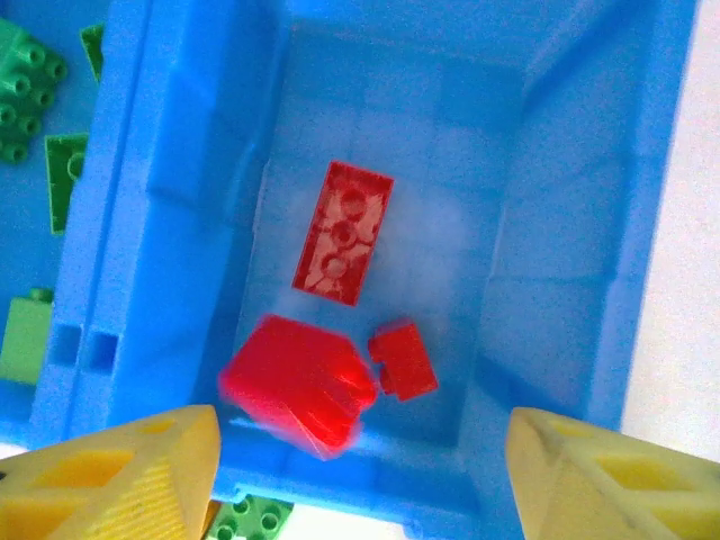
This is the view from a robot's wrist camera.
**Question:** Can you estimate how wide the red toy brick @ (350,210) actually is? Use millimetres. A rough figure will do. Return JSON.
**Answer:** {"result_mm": 30}

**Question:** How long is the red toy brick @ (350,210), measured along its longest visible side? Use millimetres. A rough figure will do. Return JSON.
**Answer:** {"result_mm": 60}

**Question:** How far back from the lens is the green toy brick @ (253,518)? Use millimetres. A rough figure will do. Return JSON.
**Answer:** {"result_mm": 215}

